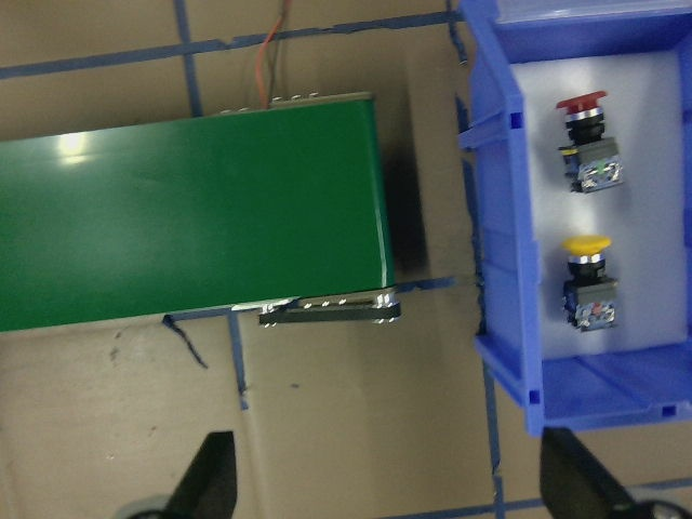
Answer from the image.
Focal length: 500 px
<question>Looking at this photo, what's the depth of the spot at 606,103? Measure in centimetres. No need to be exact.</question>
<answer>approximately 43 cm</answer>
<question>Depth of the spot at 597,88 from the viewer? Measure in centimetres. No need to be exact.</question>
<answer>approximately 42 cm</answer>
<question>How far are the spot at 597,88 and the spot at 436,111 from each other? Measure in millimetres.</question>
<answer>approximately 135 mm</answer>
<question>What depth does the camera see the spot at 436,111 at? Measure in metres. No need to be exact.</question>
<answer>approximately 0.46 m</answer>
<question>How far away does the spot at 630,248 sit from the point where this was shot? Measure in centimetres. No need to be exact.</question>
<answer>approximately 44 cm</answer>
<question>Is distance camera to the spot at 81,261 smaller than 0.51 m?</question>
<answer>yes</answer>
